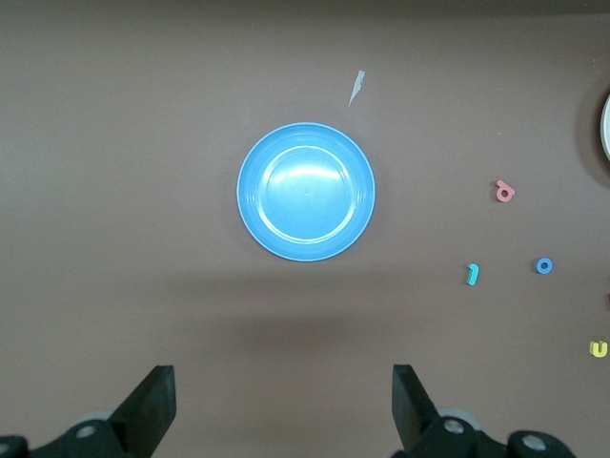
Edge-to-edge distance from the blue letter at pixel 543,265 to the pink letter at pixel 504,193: 10.6 cm
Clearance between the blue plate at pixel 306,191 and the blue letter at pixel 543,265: 27.5 cm
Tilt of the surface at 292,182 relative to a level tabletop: 2 degrees
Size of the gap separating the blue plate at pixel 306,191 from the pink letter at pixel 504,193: 19.0 cm
